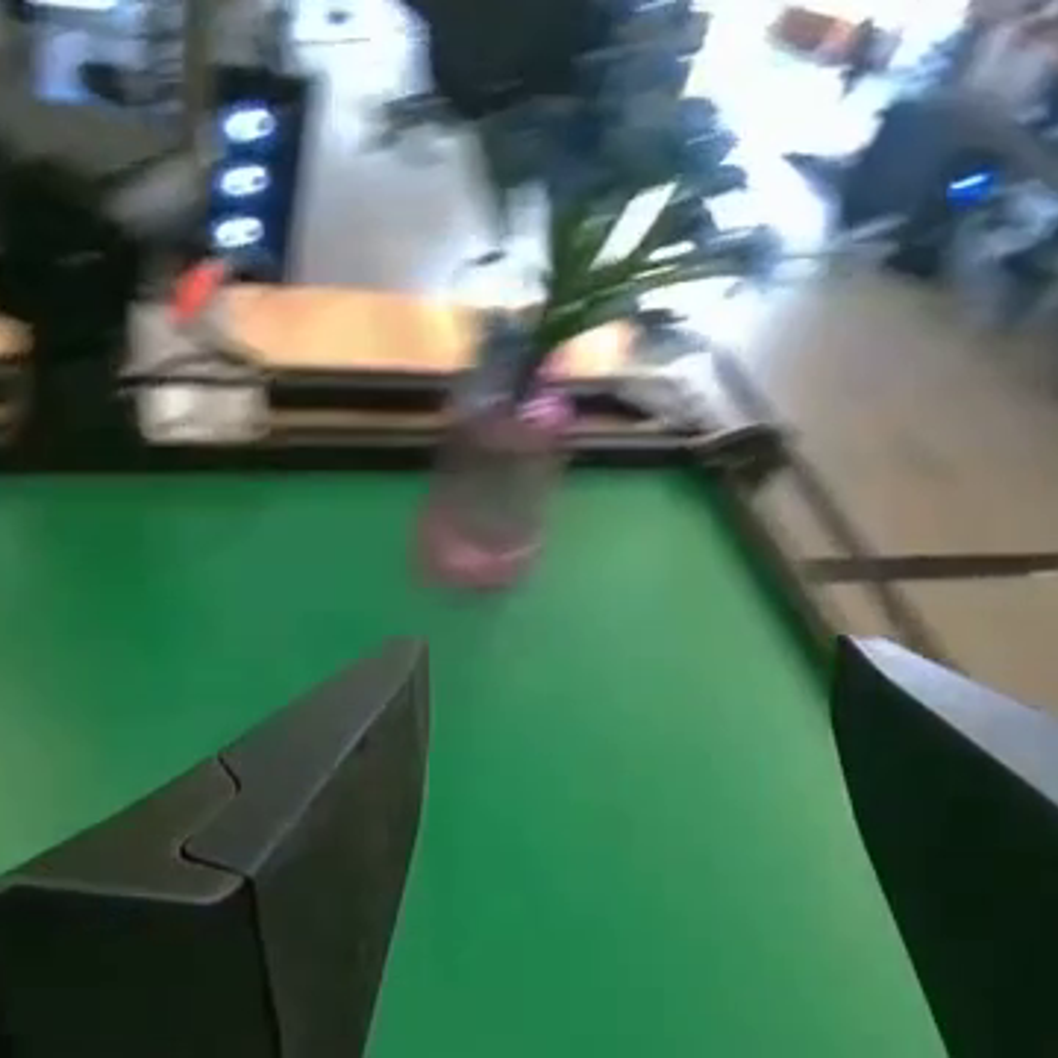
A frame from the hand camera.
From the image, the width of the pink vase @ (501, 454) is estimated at 5.6 centimeters.
